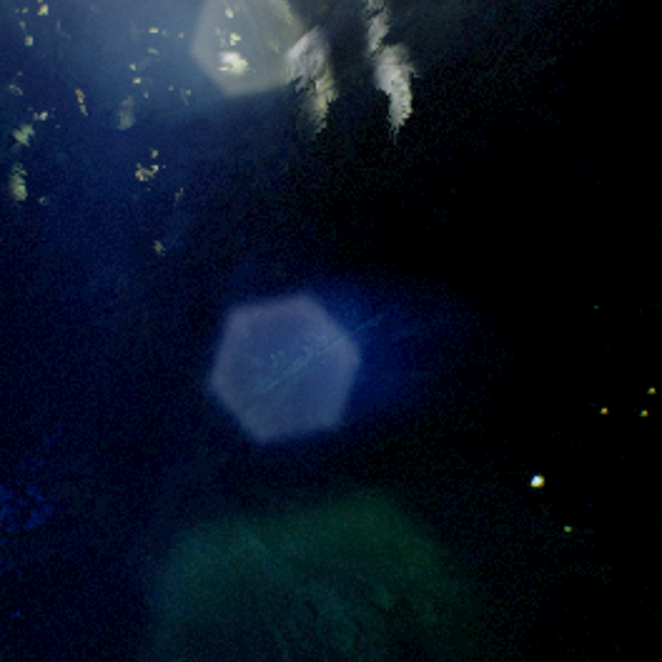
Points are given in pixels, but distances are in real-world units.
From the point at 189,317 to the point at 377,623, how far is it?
2.01 metres

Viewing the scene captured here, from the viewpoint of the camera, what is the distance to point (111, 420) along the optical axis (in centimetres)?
428

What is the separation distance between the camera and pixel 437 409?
5.64 metres

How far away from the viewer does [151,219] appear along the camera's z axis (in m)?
3.46

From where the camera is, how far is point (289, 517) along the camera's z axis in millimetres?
4432

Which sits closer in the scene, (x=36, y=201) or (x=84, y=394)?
(x=36, y=201)

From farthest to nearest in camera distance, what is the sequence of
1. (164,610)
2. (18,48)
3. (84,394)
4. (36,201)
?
(164,610) > (84,394) > (36,201) > (18,48)

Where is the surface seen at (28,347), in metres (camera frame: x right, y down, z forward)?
(-1.72, 0.08, 4.52)

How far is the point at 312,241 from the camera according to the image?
15.1ft

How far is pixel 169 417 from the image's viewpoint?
388cm

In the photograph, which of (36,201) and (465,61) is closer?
(465,61)

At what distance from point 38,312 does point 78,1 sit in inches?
73.7

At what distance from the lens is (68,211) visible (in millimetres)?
4359

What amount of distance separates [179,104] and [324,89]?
3.38m

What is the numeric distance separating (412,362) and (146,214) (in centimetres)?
306

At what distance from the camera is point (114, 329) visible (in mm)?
3959

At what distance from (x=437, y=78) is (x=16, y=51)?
2.29 metres

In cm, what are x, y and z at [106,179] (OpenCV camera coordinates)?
(-127, -85, 436)

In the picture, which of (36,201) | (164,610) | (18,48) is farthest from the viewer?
(164,610)

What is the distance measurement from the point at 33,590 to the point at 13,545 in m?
3.60

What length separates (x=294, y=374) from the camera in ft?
9.57

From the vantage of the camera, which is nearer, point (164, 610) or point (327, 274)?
point (327, 274)

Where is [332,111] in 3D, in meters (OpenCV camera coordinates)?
(0.01, -1.27, 4.49)
